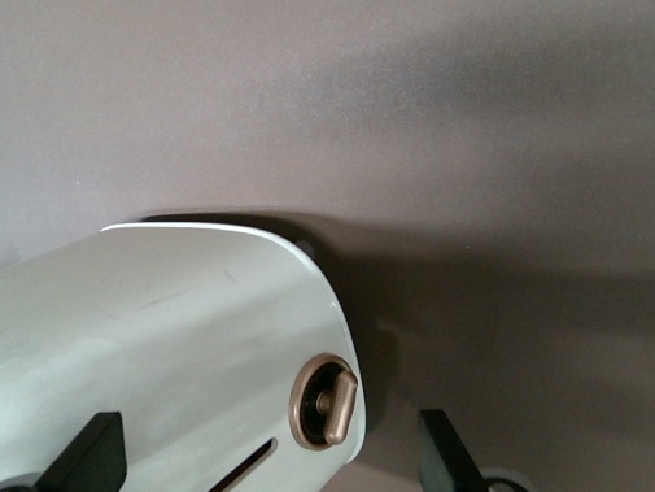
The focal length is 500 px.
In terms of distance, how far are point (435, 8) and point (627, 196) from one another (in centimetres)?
9.4

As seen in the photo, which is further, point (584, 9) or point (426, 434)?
point (584, 9)

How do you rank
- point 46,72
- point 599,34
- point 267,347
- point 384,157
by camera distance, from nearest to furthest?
point 599,34
point 267,347
point 384,157
point 46,72

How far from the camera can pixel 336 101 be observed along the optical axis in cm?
22.1

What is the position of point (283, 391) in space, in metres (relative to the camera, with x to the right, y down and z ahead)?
(-0.017, 0.056, 0.193)

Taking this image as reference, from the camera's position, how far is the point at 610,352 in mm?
190

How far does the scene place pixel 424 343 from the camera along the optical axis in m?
0.238

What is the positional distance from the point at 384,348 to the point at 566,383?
8.3 cm

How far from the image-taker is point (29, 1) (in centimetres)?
33.5

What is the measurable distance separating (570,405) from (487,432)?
4.4 centimetres

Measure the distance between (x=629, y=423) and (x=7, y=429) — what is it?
0.215 meters

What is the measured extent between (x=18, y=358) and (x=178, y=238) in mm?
118

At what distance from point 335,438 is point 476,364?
72mm

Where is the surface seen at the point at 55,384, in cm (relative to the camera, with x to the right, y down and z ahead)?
(-8.4, 4.3, 15.0)

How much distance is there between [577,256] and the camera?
185 mm

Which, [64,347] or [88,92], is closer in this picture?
[64,347]

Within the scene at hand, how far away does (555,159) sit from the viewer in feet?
0.584

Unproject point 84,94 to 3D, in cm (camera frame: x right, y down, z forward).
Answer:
(-16.6, -10.4, 33.2)

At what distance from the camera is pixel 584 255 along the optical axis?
184 millimetres

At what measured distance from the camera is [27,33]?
349 mm

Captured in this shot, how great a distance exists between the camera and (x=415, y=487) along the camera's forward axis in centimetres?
27.5

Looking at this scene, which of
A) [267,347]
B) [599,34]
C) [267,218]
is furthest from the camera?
[267,218]

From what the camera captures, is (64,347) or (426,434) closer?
(426,434)
